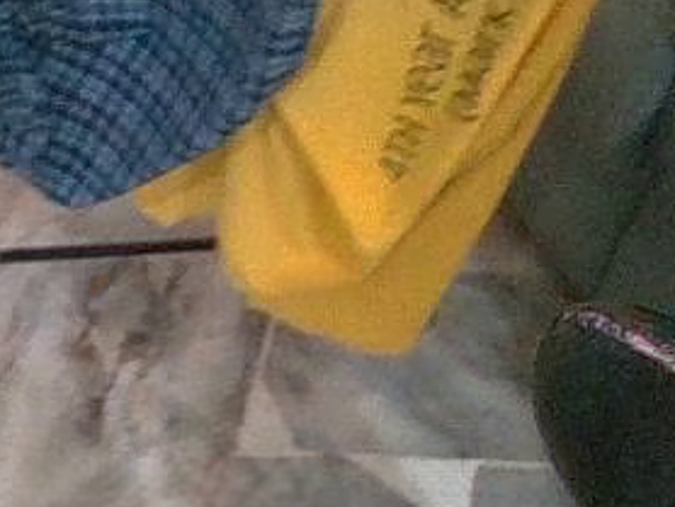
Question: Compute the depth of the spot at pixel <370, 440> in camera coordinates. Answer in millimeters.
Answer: 1107 mm

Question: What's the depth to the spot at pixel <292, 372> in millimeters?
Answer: 1161 mm

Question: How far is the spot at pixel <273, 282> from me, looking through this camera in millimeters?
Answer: 806 mm

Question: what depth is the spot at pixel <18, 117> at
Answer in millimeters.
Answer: 683 mm

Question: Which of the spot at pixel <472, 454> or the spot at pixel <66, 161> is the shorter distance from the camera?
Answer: the spot at pixel <66, 161>

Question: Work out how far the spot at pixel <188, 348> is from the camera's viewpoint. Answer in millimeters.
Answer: 1165 mm

